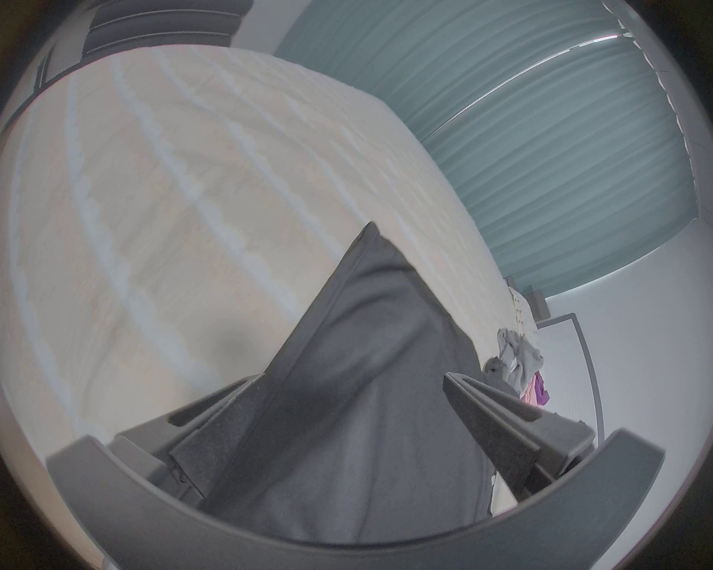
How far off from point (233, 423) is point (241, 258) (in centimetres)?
10.8

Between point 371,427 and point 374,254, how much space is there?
17.6 centimetres

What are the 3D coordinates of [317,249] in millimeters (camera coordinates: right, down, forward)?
(-35, -33, 179)

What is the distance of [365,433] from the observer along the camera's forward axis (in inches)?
5.49

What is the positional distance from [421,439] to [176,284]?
271 millimetres

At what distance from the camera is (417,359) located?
0.698 ft

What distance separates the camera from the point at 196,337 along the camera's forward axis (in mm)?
95

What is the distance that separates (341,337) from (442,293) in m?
0.236

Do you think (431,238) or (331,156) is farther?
(431,238)

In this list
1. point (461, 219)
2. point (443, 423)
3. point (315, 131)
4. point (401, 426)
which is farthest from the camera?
point (461, 219)

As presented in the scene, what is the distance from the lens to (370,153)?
0.349 meters

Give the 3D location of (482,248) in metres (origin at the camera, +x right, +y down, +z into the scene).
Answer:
(0.680, -0.191, 0.906)

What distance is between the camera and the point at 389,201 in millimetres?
314

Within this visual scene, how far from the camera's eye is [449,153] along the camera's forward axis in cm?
112.0

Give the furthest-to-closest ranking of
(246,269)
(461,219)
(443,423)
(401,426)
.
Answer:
(461,219)
(443,423)
(401,426)
(246,269)

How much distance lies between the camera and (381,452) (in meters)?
0.141

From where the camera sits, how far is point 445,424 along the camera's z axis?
212mm

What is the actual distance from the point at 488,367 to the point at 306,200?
1.546 feet

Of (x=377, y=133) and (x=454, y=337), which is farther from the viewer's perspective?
(x=377, y=133)

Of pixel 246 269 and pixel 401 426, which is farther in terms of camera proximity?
pixel 401 426

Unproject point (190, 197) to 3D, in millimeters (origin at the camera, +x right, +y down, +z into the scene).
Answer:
(-126, -67, 112)

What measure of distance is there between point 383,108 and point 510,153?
36.83 inches

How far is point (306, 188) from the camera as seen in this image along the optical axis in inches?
7.70
